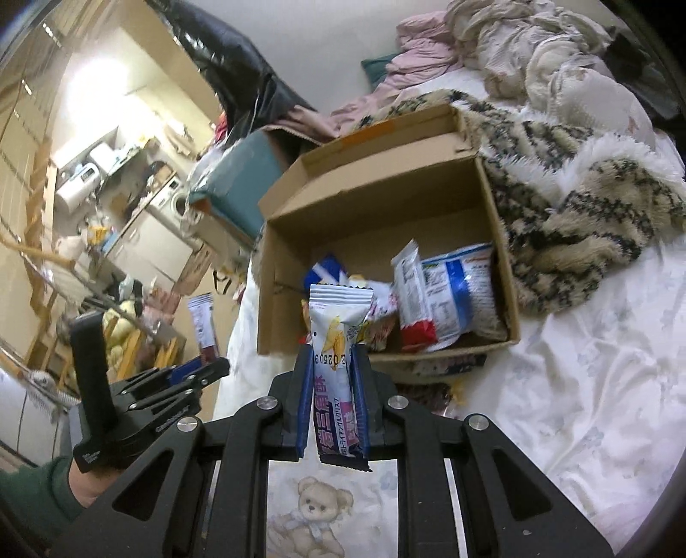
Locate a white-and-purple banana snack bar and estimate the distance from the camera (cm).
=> (339, 339), 11.1 centimetres
